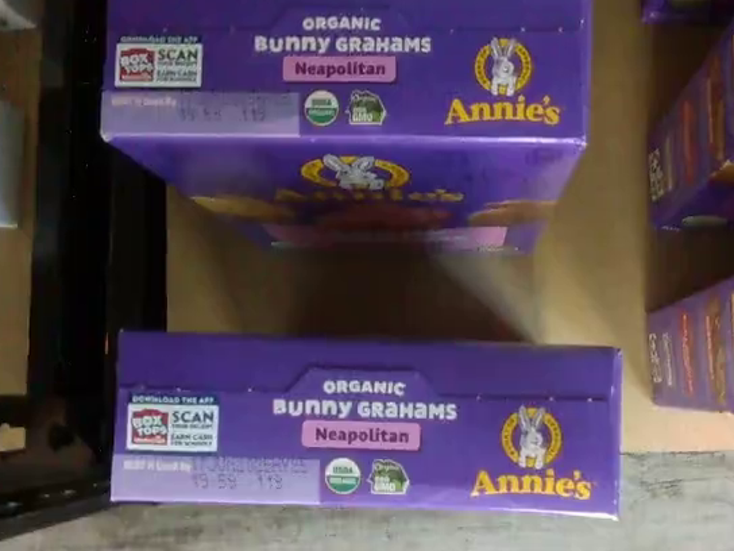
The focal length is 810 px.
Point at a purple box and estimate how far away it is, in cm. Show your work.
Pixel: (231, 419)
Edges: (117, 415), (620, 433)
Apparent span = √((620 - 117)² + (433 - 415)²) = 503 px
True span ≈ 13.5 cm
Distance = focal length · true span / apparent span = 810 · 13.5 / 503 = 21.7 cm
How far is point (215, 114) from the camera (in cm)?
22.8
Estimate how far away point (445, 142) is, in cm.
22.6
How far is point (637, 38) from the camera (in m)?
0.430
